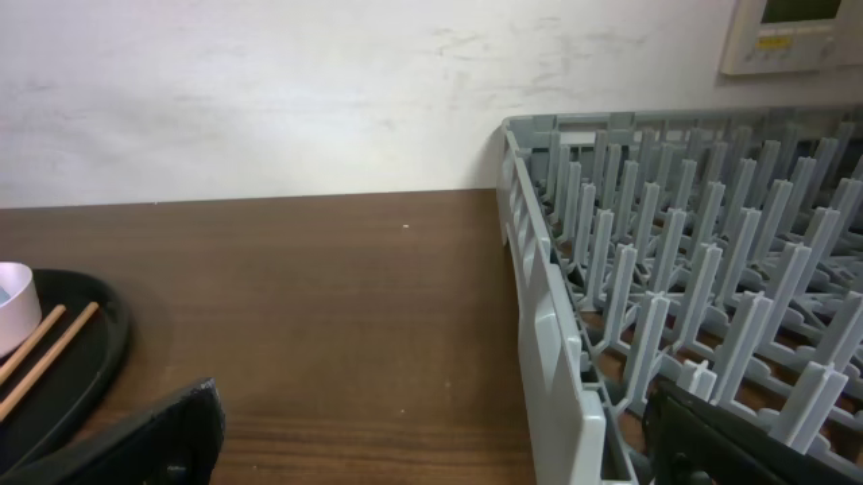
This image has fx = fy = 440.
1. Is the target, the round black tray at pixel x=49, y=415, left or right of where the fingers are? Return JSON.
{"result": "left"}
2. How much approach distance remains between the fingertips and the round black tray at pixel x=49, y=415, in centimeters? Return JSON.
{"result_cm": 15.4}
